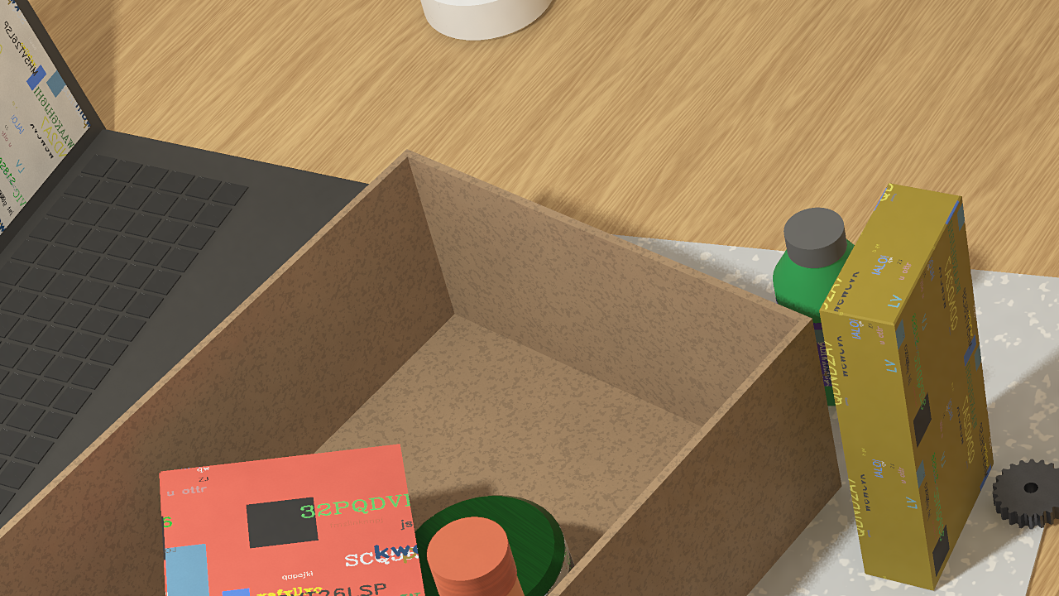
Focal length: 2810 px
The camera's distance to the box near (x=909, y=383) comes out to 1.26 m.
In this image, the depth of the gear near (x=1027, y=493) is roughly 1.37 m.
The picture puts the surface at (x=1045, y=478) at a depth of 1.37 m.
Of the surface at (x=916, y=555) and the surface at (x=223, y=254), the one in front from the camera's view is the surface at (x=916, y=555).
